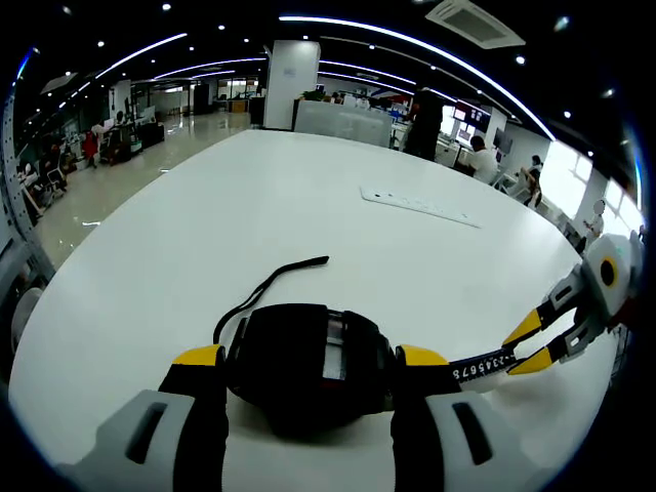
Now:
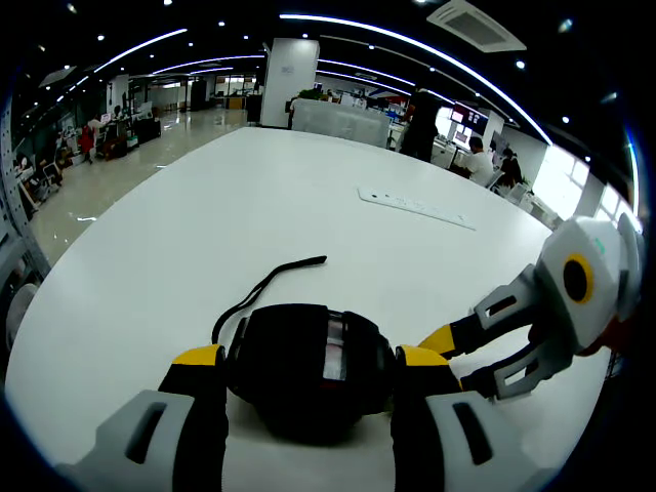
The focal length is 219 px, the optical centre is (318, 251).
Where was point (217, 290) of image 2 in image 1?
[220, 291]
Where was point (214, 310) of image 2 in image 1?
[217, 310]
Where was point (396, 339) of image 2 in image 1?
[398, 338]
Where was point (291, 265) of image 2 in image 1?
[293, 266]
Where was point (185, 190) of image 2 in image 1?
[188, 193]
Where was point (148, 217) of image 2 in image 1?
[152, 221]
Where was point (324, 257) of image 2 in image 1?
[326, 258]
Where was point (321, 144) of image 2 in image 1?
[324, 145]
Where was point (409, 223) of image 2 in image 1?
[412, 222]
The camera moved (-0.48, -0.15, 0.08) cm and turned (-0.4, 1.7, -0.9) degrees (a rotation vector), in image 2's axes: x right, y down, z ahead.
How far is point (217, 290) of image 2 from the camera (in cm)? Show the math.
In image 1: (220, 291)
Lens distortion: too large to triangulate
Depth ≈ 19.5 cm
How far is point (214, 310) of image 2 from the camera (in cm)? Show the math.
In image 1: (217, 310)
Lens distortion: too large to triangulate
Depth ≈ 17.8 cm
